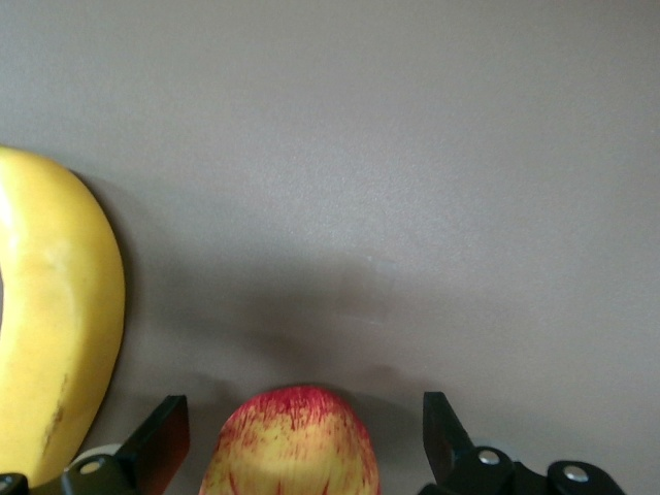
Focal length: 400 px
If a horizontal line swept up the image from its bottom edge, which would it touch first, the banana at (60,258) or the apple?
the apple
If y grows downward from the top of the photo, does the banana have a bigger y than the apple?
no
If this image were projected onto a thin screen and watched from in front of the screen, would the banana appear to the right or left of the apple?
left
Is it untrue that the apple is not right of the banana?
yes
